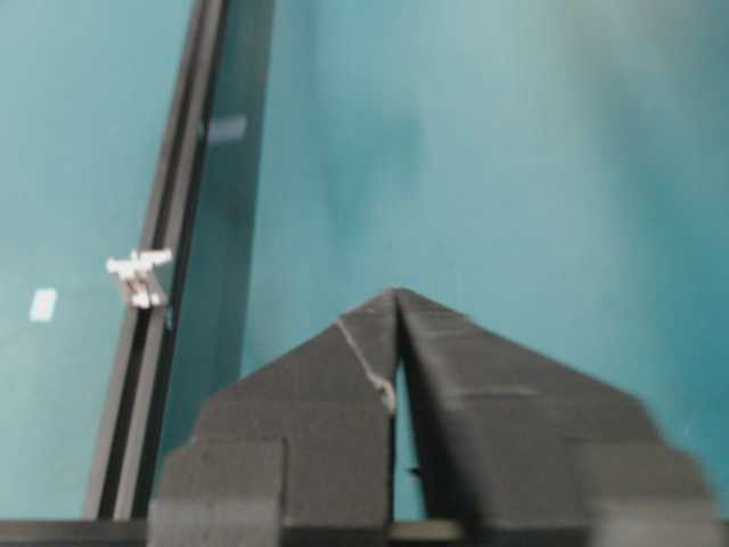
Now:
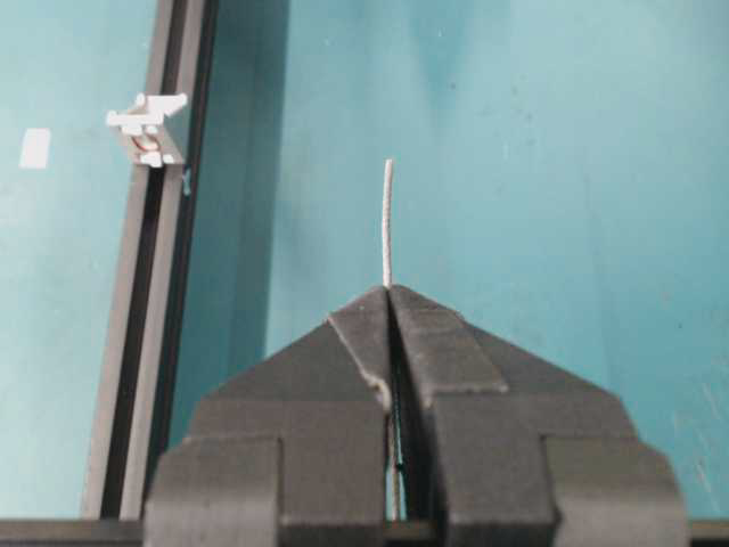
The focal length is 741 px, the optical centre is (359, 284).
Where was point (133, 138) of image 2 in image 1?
[128, 281]
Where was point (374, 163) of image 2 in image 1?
[325, 305]
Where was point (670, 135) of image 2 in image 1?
[565, 273]
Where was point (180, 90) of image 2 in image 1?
[167, 247]
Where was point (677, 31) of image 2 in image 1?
[565, 197]
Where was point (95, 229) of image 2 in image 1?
[90, 367]
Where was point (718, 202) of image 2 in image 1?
[608, 323]
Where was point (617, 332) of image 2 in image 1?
hidden
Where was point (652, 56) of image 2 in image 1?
[546, 216]
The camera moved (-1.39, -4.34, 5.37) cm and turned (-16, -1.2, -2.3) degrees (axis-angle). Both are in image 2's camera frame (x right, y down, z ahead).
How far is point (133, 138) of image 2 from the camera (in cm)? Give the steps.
In image 1: (128, 281)
Lens distortion: small
Without the rotation = (128, 281) rotated by (16, 1.2, 2.3) degrees = (140, 59)
Disparity in y = 59 - 138 = -79 px
Pixels from centre = 59 - 284 = -225 px
Depth = (focal length · move down - pixels from centre · move ahead) / disparity = (741 · (-4.34) - (-225) · 5.37) / (-79) = (-3215.94 - (-1208.25)) / (-79) = -2007.69 / (-79) = 25.4 cm
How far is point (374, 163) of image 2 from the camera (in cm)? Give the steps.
In image 1: (325, 305)
Lens distortion: small
Without the rotation = (325, 305) rotated by (16, 1.2, 2.3) degrees = (343, 93)
Disparity in y = 93 - 163 = -70 px
Pixels from centre = 93 - 284 = -191 px
Depth = (focal length · move down - pixels from centre · move ahead) / disparity = (741 · (-4.34) - (-191) · 5.37) / (-70) = (-3215.94 - (-1025.67)) / (-70) = -2190.27 / (-70) = 31.3 cm
